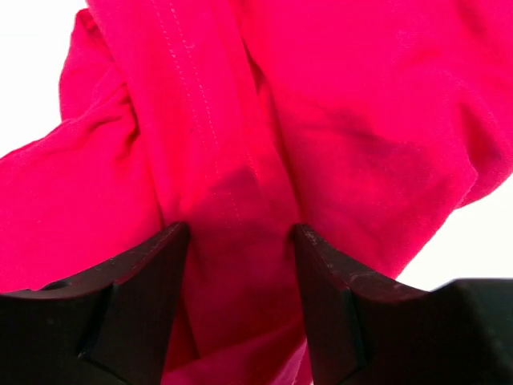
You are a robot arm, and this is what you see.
Q: Do you know how far the fingertips are from the cloth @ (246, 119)? [cm] Digits only.
A: 5.3
